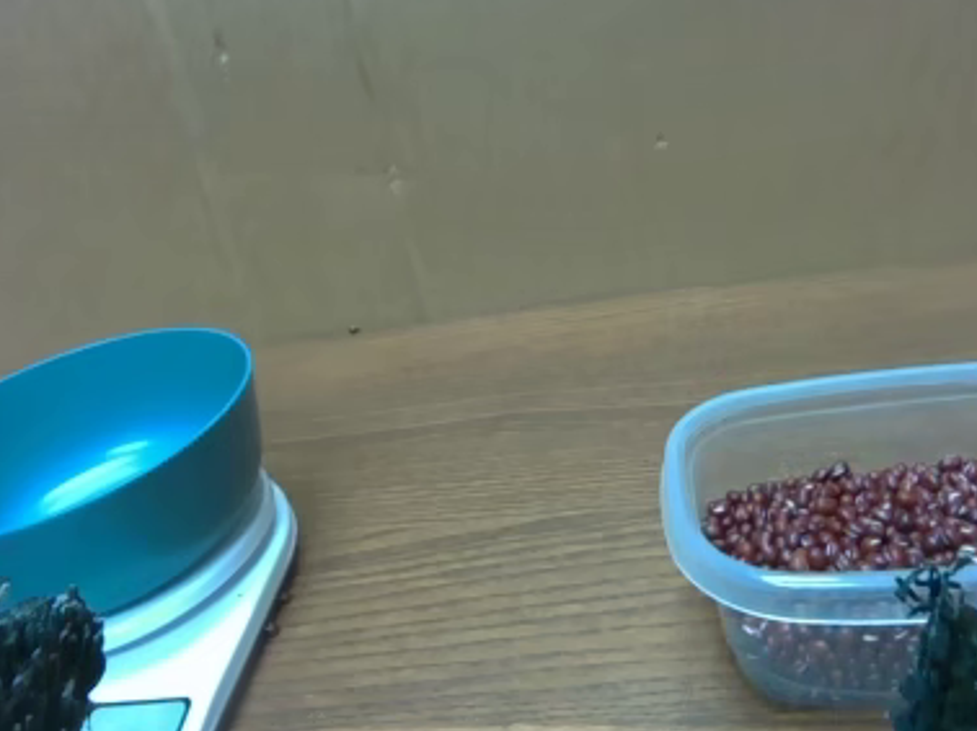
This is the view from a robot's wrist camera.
If this photo were cut into a left photo and a right photo, which one, right or left, would the blue bowl at (40, 523) mostly be missing from?
1. left 2. right
Answer: 2
Where would the white scale at (184, 636) land, bottom or top, once the image is given a quarter-turn clockwise?
1. top 2. bottom
Answer: 1
